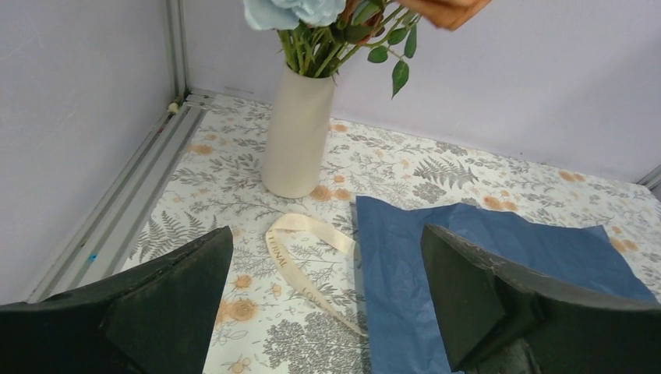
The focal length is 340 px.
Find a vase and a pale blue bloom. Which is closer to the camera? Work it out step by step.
Vase: pixel (297, 132), depth ≈ 46.6 cm
Pale blue bloom: pixel (281, 15), depth ≈ 18.6 cm
Compare the depths: 18.6 < 46.6
Closer: pale blue bloom
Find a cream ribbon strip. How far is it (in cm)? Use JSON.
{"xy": [297, 222], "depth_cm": 50.9}
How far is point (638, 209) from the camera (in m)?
0.78
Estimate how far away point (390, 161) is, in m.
0.69
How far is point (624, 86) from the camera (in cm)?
69.8
